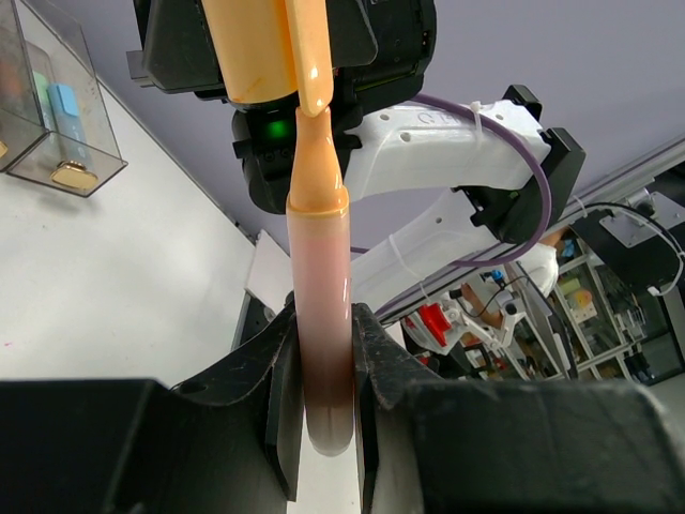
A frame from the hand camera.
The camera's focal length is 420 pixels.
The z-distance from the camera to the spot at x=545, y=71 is 64.0 cm.
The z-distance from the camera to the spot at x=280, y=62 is 7.7 cm.
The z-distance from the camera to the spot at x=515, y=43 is 61.7 cm.
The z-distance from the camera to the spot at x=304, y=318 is 10.1 cm.
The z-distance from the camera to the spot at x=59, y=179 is 39.1 cm.
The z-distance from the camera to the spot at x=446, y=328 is 156.7 cm.
